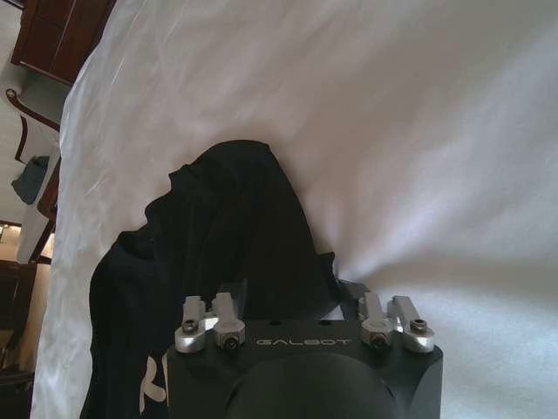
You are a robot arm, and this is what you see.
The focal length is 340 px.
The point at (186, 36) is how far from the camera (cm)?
Roughly 52 centimeters from the viewpoint.
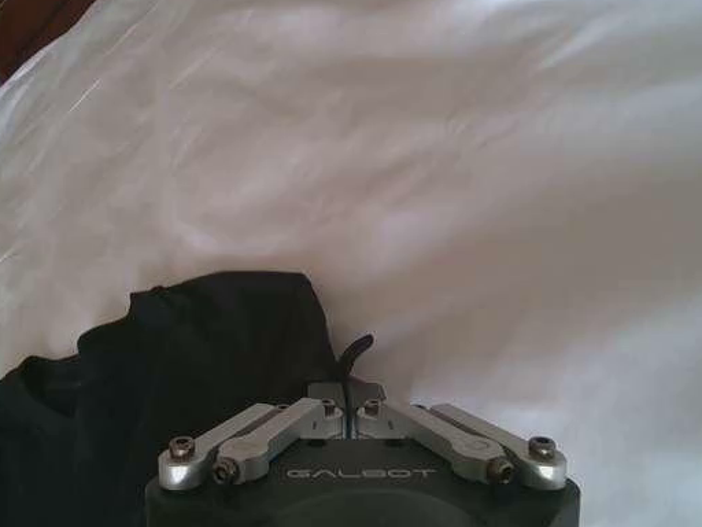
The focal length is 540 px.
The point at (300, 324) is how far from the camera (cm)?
Roughly 31 centimeters from the viewpoint.
